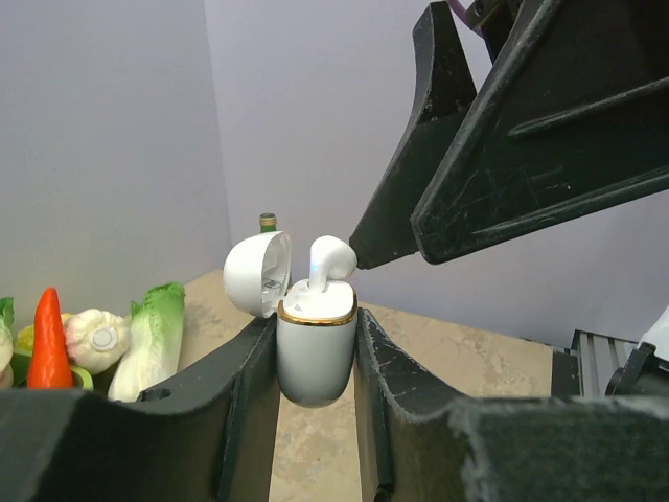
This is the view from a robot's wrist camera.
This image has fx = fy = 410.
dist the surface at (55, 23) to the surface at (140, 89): 14.5 centimetres
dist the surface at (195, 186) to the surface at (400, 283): 46.1 centimetres
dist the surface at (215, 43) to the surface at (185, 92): 12.2 centimetres
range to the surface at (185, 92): 77.6 centimetres
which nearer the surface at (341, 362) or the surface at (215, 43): the surface at (341, 362)
